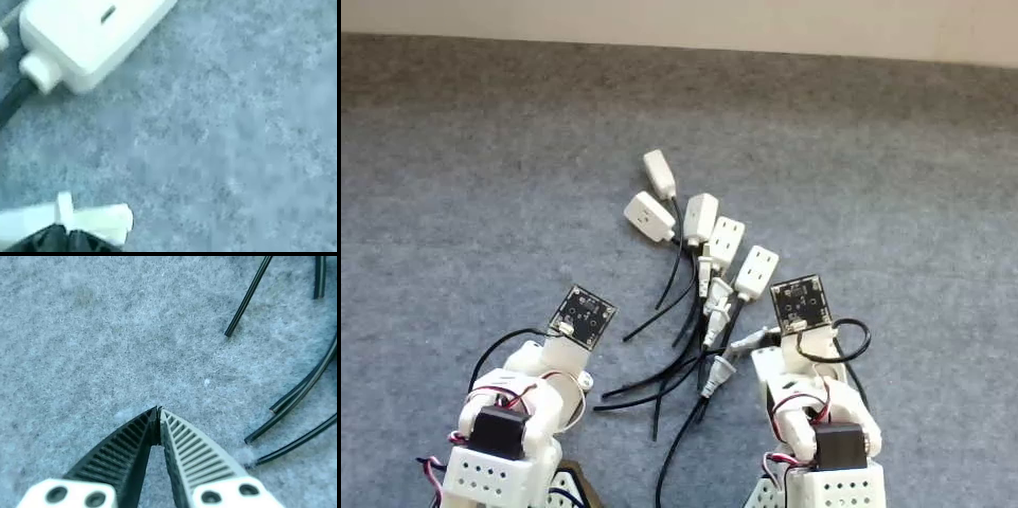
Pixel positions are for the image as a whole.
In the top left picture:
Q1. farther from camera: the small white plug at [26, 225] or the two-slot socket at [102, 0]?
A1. two-slot socket

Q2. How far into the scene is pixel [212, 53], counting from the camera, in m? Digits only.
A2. 0.17

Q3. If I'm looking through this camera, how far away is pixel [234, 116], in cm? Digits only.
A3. 17

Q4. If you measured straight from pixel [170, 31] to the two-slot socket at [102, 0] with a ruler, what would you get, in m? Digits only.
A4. 0.03

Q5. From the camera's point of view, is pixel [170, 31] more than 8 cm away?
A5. Yes.

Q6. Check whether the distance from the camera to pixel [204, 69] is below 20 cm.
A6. Yes.

